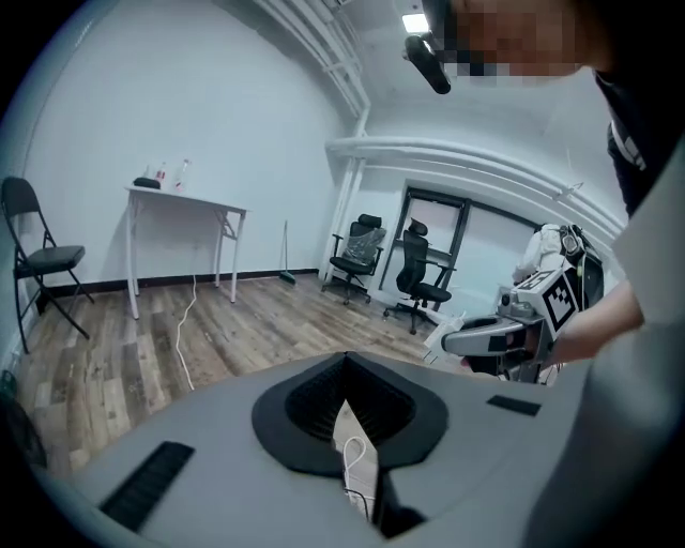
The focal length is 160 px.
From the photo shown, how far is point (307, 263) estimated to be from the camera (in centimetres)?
270.4

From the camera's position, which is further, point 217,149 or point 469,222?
point 469,222

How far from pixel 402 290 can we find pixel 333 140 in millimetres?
2357

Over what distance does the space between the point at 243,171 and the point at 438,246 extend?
106.51 inches

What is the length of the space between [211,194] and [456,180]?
9.502ft

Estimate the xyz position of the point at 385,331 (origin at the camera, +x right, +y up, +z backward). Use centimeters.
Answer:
(40.4, -58.1, -150.8)

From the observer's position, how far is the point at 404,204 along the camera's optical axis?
7.891 ft

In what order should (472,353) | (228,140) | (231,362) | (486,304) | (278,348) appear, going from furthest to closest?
(486,304) → (228,140) → (278,348) → (231,362) → (472,353)

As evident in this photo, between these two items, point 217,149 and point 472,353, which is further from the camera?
point 217,149

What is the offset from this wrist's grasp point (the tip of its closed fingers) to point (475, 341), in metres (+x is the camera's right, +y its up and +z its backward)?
(0.143, -0.027, -0.038)

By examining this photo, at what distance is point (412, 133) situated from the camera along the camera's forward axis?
1.88m

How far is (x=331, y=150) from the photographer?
2.21 metres

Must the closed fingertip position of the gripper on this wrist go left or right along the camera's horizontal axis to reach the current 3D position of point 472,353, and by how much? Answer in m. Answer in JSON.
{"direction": "right", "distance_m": 0.140}

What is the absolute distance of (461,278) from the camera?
2.15 m

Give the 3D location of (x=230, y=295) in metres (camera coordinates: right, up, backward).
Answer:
(-1.041, -0.218, -1.295)

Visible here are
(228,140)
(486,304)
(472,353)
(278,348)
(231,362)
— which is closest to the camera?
(472,353)

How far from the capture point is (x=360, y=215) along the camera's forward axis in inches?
93.56

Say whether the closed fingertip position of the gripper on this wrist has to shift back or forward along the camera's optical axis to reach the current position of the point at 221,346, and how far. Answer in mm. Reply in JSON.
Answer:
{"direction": "forward", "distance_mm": 634}

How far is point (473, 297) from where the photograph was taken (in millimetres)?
2072

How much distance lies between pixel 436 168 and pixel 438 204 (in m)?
0.56

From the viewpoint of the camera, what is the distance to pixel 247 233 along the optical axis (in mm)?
1609

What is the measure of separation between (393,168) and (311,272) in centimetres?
219.4

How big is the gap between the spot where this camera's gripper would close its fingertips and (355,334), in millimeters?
1310

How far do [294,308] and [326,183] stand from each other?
206.2 centimetres

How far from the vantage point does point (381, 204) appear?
7.648 feet

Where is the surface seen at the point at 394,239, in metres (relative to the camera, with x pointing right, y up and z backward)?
(0.817, 0.542, -2.565)
